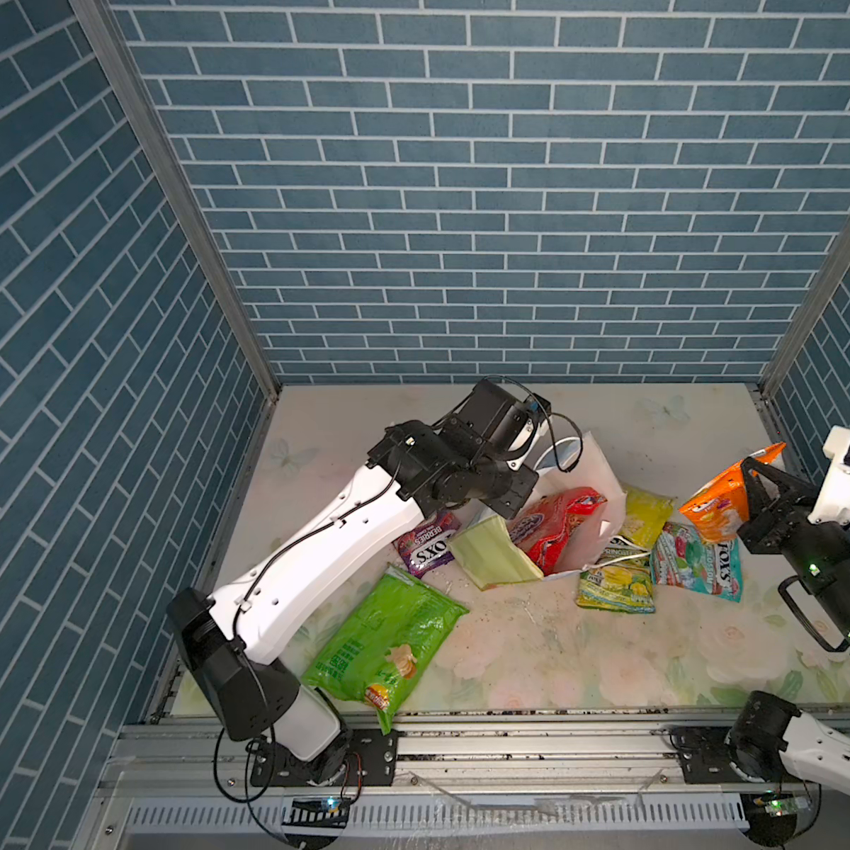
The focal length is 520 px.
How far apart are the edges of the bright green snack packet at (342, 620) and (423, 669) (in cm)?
16.2
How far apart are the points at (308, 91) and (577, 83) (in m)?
0.41
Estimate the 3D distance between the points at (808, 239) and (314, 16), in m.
0.91
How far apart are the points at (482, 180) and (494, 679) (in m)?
0.83
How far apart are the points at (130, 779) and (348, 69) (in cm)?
107.9
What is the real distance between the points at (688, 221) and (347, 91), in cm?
61.5
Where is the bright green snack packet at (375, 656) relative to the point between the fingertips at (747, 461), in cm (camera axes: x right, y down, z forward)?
-46.4, 31.3, 23.2
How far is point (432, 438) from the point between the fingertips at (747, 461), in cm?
34.6
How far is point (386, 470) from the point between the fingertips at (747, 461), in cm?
38.8
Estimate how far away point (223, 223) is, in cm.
95.5
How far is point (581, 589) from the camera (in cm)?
90.7
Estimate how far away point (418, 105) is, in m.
0.81
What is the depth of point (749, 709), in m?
0.69
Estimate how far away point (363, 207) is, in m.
0.94
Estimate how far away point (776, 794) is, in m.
0.73
